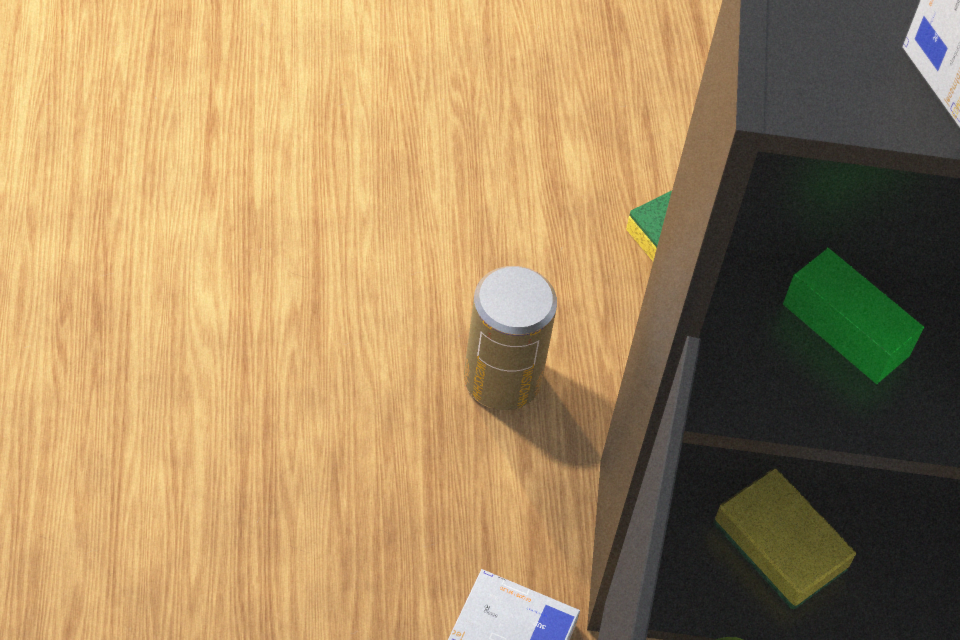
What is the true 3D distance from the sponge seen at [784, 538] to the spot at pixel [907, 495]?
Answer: Roughly 0.13 m in a straight line.
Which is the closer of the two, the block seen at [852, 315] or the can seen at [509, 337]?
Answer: The nearer one is the block.
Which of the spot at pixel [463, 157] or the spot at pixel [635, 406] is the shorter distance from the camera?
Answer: The nearer one is the spot at pixel [635, 406].
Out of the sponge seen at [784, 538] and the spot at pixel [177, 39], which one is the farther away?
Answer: The spot at pixel [177, 39] is the more distant one.
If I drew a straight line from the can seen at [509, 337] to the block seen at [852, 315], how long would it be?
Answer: 0.33 m or so.
